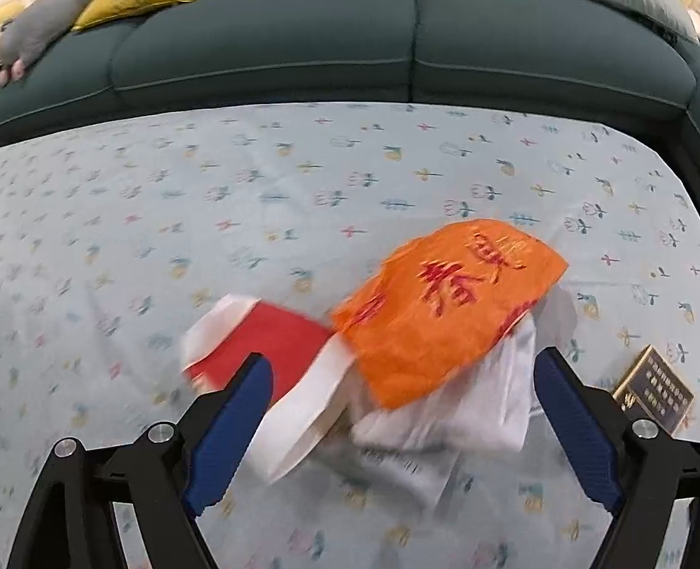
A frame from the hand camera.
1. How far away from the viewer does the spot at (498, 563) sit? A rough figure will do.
15 cm.
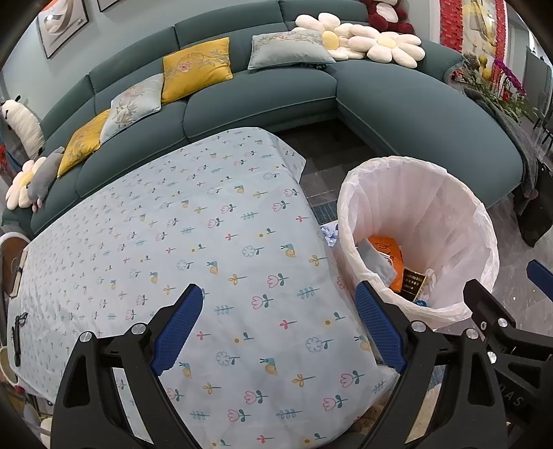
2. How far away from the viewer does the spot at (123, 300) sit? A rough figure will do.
24 cm.
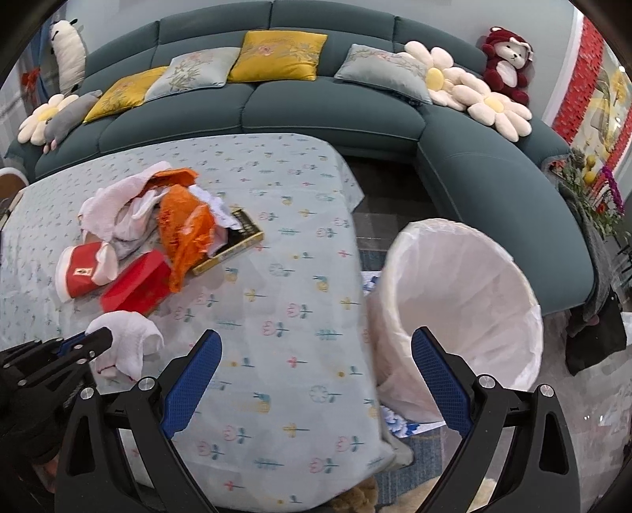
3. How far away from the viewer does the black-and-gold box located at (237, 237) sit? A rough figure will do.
27 cm.
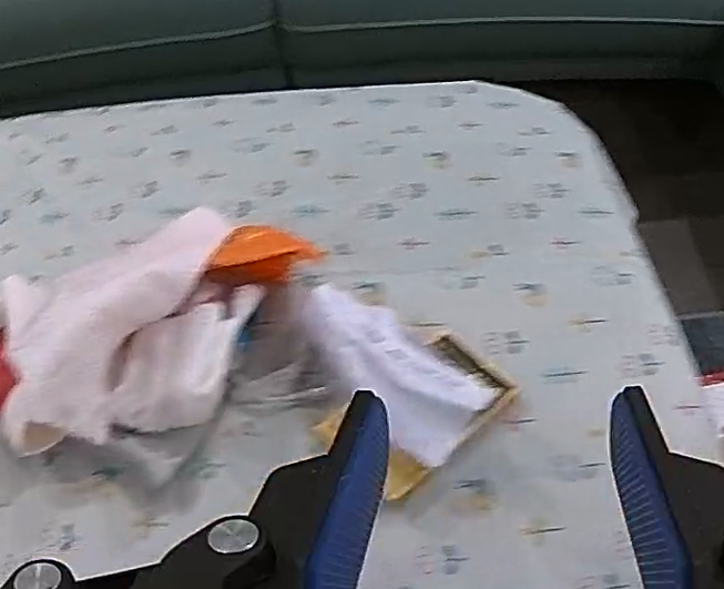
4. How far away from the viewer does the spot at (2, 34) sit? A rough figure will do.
84 cm.
